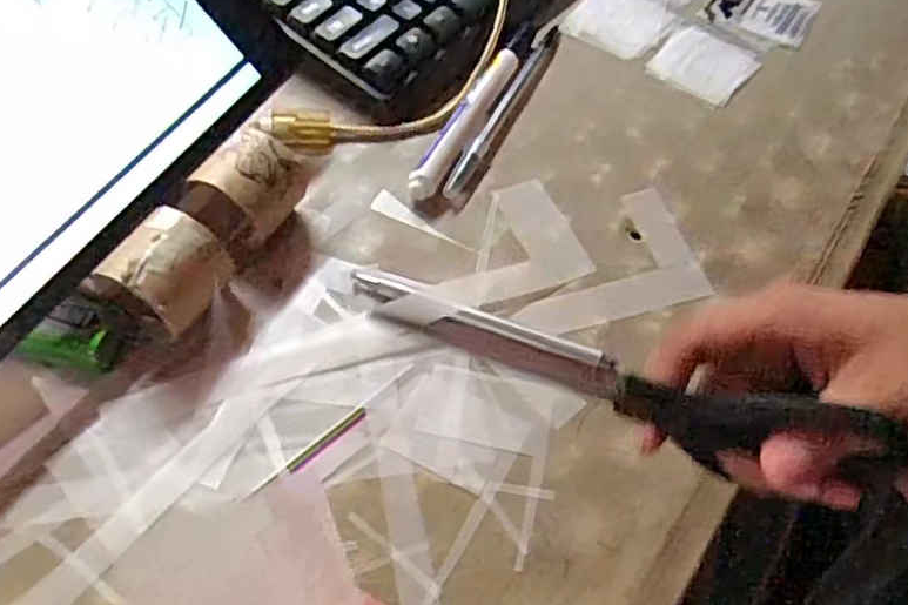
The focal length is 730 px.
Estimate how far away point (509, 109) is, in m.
0.406
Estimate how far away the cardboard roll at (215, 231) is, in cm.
33.7
